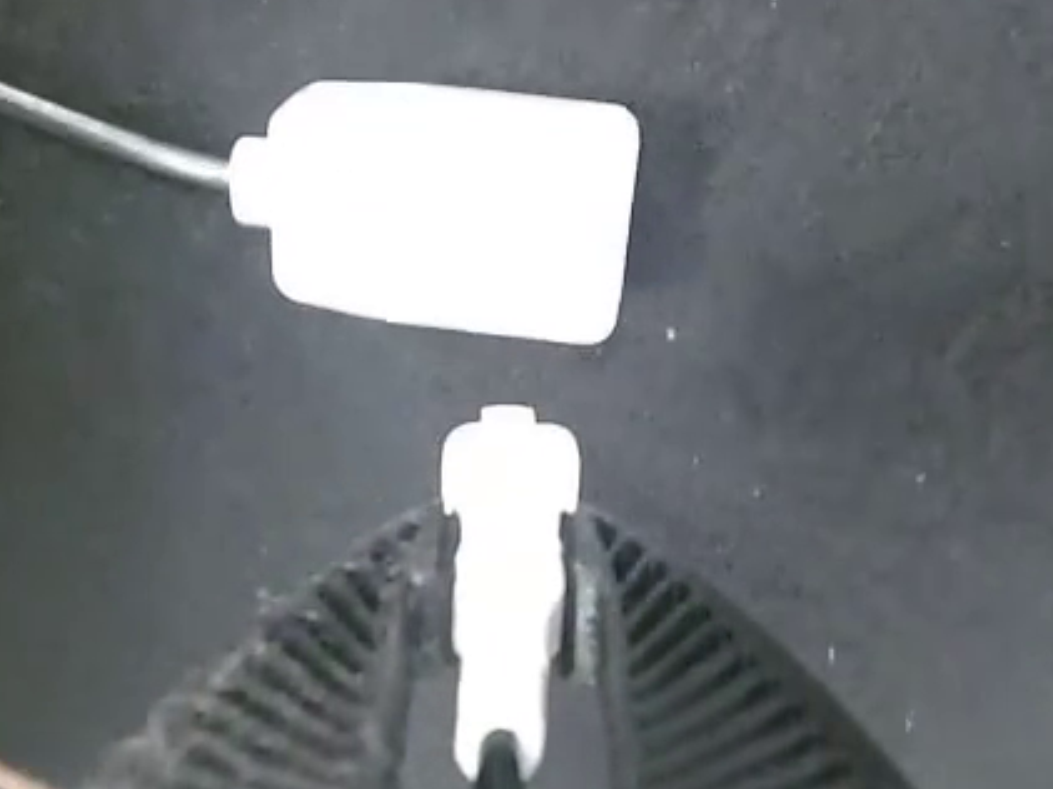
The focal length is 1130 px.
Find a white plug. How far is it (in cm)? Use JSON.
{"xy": [512, 545], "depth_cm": 12.6}
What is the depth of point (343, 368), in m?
0.181
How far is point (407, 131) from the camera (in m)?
0.145
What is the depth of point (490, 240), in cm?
14.6
